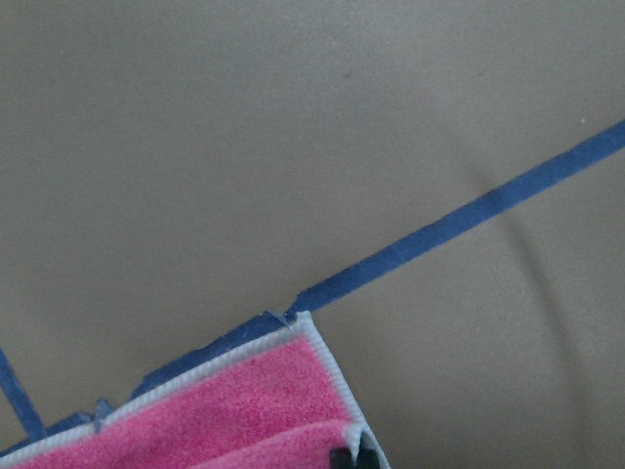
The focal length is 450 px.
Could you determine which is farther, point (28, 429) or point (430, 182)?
point (28, 429)

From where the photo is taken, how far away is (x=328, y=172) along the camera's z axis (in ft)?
0.634

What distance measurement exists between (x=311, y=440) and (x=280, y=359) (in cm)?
3.7

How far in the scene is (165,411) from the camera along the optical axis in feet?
0.652

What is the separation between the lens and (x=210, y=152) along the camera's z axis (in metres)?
0.197

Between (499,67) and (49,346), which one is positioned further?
(49,346)

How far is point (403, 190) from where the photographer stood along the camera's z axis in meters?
0.191

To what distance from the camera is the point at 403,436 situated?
0.198 metres

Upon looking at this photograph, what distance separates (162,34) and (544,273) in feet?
0.631

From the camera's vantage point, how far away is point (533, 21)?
0.184 m

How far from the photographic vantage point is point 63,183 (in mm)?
203

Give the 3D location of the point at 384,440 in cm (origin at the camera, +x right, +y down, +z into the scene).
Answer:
(3.1, 9.1, 19.9)

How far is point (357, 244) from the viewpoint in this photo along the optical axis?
0.637ft

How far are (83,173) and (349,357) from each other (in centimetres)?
14.4

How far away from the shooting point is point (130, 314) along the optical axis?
20.5 centimetres

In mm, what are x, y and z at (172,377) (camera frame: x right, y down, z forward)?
(-64, 65, 204)

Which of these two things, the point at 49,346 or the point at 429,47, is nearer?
the point at 429,47

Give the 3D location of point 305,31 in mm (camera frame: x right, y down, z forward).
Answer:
(-4, -85, 191)

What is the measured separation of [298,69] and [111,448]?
0.608 ft

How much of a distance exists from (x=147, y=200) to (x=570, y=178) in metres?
0.180

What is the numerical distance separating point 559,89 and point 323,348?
146mm
